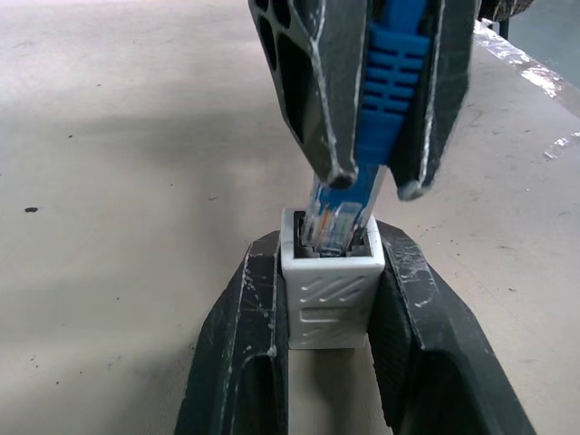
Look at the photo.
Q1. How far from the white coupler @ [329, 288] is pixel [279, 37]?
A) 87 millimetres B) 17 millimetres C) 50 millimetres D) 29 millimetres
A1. C

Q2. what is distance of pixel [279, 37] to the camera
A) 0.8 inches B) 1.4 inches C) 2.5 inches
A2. C

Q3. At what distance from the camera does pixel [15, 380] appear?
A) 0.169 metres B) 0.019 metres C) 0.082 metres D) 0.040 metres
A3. C

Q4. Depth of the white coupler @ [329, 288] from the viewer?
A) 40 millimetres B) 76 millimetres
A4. B

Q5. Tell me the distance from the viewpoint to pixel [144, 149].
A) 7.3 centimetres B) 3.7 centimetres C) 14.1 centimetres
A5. C

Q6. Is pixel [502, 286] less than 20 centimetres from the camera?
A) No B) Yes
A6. B

